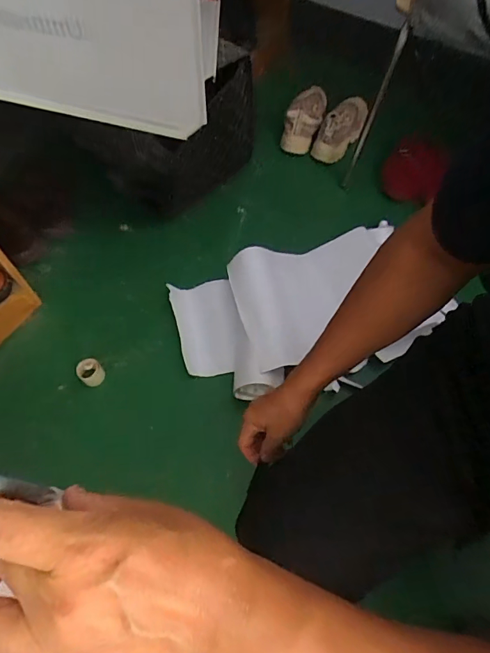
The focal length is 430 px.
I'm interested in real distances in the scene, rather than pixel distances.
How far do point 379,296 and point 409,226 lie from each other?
8.3cm

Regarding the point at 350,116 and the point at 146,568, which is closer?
the point at 146,568

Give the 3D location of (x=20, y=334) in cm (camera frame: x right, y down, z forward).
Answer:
(-52.9, 1.9, 100.6)

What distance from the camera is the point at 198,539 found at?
229 mm

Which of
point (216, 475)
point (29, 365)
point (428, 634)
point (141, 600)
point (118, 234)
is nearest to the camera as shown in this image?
point (141, 600)

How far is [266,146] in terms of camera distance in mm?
1180

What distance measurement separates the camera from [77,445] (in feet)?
3.297

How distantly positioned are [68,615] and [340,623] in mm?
129

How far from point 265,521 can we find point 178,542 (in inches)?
13.48

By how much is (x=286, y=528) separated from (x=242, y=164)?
0.955m

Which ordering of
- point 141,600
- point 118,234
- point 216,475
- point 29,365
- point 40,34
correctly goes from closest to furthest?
point 141,600 → point 40,34 → point 216,475 → point 29,365 → point 118,234

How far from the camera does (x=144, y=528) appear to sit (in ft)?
0.717

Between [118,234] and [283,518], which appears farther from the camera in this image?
[118,234]

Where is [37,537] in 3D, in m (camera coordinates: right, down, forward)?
(-0.096, 0.098, 0.198)

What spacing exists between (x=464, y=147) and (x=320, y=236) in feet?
1.378

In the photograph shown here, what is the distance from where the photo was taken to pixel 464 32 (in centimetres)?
73.3

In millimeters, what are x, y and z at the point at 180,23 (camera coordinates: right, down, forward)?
(-82, -384, 541)

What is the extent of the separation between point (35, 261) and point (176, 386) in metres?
0.491

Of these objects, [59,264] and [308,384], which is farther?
[59,264]

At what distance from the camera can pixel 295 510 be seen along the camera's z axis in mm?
537

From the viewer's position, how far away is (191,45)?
58.5 centimetres

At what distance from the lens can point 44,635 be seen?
0.197 metres

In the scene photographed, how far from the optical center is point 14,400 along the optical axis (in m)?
0.960
